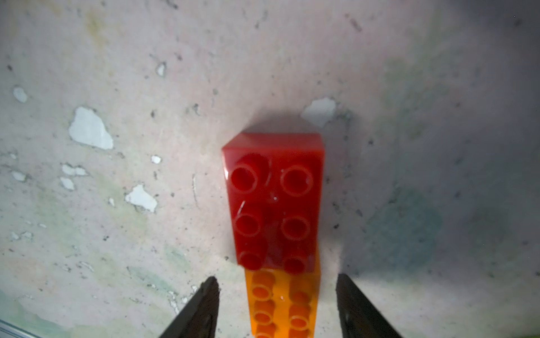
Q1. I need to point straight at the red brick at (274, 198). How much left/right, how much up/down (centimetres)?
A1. Right: 0.0 centimeters, then up: 5.2 centimeters

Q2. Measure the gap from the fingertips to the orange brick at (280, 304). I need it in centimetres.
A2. 1.1 centimeters

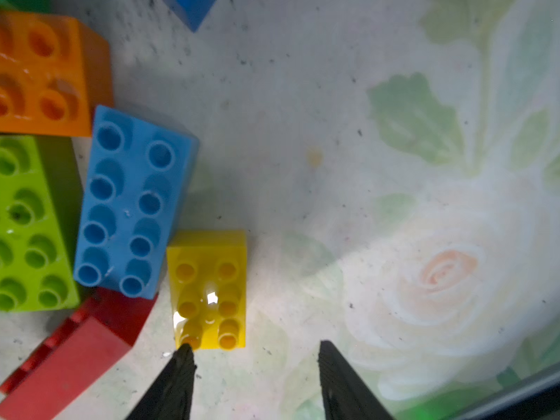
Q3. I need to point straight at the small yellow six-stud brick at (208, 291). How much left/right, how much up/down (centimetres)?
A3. Left: 1.9 centimeters, then up: 1.6 centimeters

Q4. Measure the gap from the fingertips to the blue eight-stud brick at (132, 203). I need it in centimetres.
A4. 7.1 centimeters

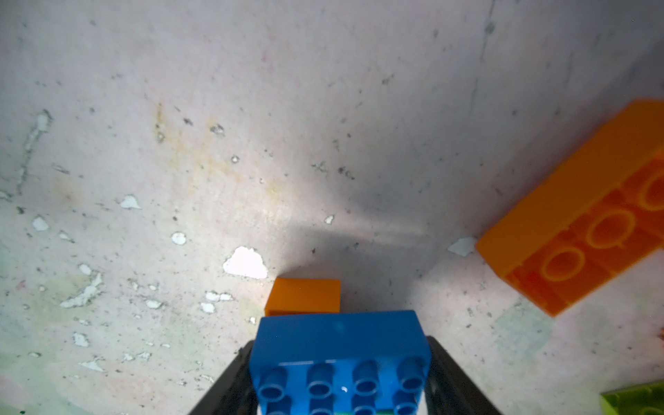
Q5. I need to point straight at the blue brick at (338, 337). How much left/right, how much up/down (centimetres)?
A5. Right: 0.0 centimeters, then up: 1.4 centimeters

